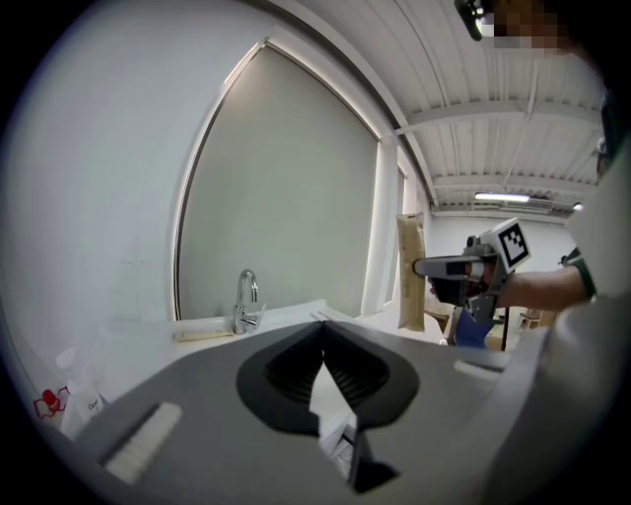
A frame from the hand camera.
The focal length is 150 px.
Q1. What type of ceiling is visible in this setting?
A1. A white, ribbed ceiling with beams

Q2. Say how far point (447, 189) is from the faucet located at (245, 295). I need it in cm. Just the number.
A2. 434.7

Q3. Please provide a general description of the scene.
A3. A wide-angle view shows a counter area with a chrome faucet beside a large, pale window panel, and a white-bristled brush and a bottle with a red part at the lower left. On the right, a person's arm extends toward a gripper device bearing a black-and-white square marker, next to a tan, upright object. A dark gripper-like part with a white piece at its center occupies the lower foreground.

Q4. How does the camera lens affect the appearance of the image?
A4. The wide-angle lens bends straight lines into curves and leaves the corners of the image black.

